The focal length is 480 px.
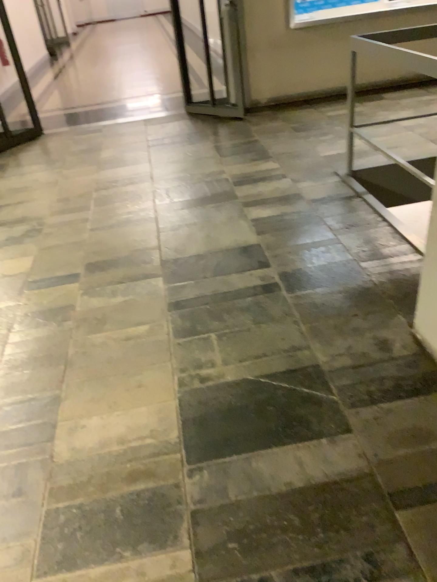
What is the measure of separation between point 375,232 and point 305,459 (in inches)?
63.0

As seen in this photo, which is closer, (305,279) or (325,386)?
(325,386)

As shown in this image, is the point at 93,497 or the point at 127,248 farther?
the point at 127,248

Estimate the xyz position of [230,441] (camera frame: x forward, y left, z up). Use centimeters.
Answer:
(166, -4, -54)

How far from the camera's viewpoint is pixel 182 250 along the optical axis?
2842 mm

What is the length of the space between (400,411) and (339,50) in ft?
14.3

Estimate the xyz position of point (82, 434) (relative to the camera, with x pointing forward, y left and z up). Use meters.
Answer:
(1.77, 0.50, -0.55)

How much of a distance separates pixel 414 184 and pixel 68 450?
3033 mm

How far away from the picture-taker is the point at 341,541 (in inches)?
52.5

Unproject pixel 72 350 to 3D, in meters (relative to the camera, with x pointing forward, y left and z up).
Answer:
(2.18, 0.65, -0.30)

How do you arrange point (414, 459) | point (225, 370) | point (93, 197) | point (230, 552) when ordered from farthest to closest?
point (93, 197) > point (225, 370) > point (414, 459) > point (230, 552)

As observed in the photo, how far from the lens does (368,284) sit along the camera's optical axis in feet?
7.68

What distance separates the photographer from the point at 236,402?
5.94 ft

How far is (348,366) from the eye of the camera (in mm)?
1893

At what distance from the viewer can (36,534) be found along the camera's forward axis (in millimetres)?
1464

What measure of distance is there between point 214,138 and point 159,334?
2.95 meters

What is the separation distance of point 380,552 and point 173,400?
34.3 inches

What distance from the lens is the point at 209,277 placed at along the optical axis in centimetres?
256

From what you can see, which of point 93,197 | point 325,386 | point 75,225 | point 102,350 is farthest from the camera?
point 93,197

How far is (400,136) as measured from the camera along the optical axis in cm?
418

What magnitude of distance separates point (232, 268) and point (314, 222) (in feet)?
2.22

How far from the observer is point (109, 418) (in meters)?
1.82

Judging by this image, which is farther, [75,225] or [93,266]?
[75,225]
